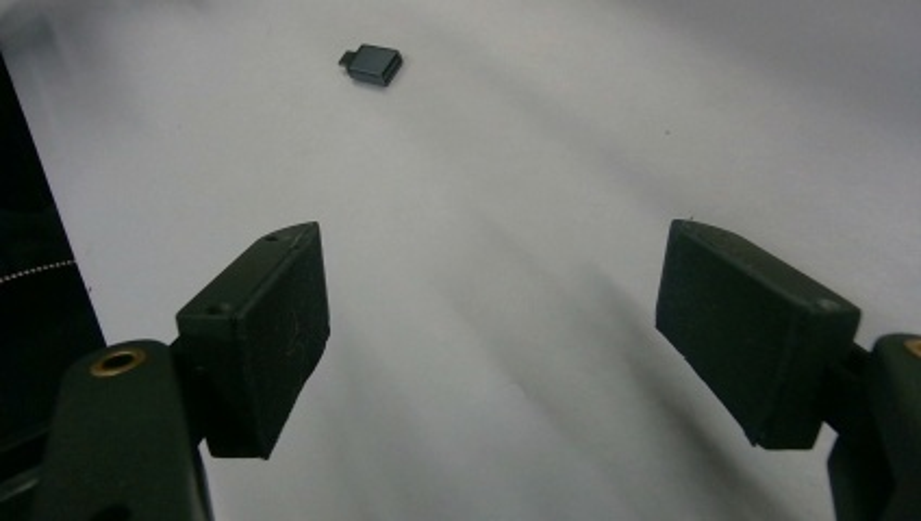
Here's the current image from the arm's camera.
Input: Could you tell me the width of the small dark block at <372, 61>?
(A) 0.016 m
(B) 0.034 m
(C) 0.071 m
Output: (A)
